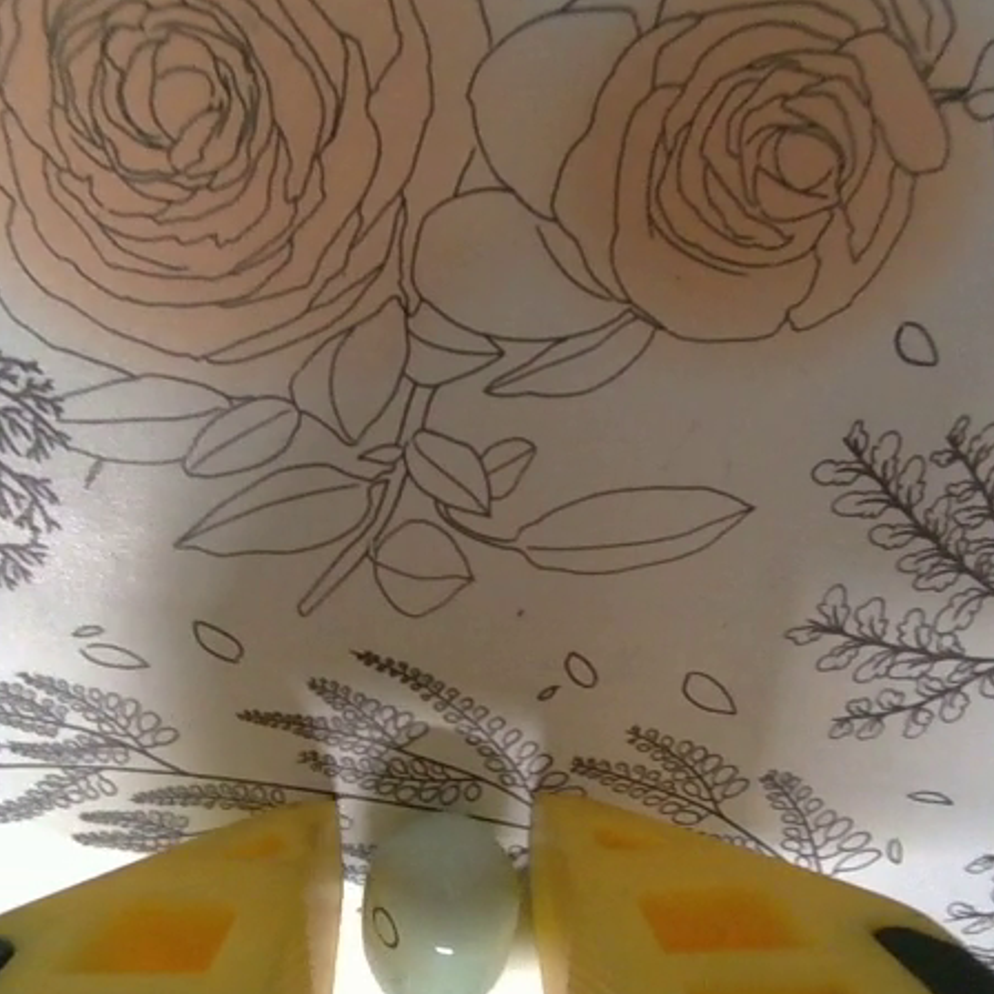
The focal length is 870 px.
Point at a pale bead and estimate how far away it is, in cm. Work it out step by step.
Pixel: (442, 886)
Endpoints: (365, 904), (516, 929)
Size in pixels = √((516 - 365)² + (929 - 904)²) = 153 px
Actual size ≈ 1.6 cm
Depth = focal length · actual size / size in pixels = 870 · 1.6 / 153 = 9.1 cm
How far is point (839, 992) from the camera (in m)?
0.06
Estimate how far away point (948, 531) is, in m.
0.08
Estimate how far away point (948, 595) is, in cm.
8.0
